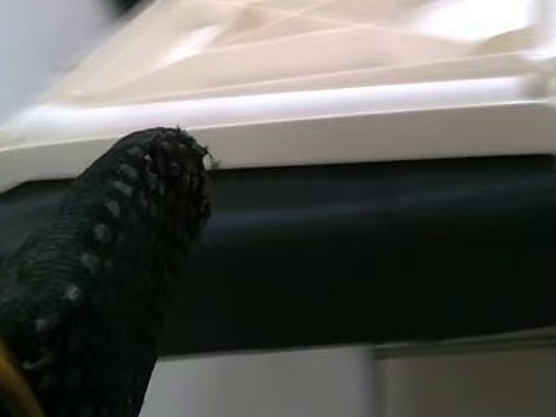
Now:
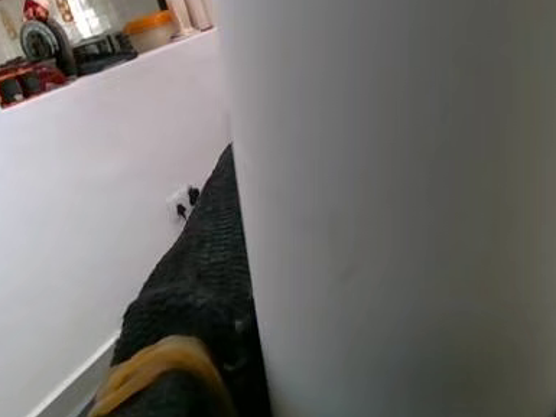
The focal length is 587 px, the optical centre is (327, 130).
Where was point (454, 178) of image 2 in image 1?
out of view
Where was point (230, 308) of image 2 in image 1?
on the gripper
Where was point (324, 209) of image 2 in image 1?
out of view
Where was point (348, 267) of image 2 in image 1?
out of view
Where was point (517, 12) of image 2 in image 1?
out of view
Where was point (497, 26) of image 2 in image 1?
out of view
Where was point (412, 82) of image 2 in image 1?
out of view
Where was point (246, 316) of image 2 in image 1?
on the gripper
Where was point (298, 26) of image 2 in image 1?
out of view
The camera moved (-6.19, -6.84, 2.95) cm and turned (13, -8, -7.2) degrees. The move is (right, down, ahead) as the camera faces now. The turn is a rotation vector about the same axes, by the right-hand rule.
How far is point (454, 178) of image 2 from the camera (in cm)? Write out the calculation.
Same point in image 1: out of view, so can't triangulate
Depth ≈ 5.5 cm
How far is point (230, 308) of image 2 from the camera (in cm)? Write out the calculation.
Same point in image 1: it moves with the camera, so can't triangulate
Depth ≈ 6.1 cm
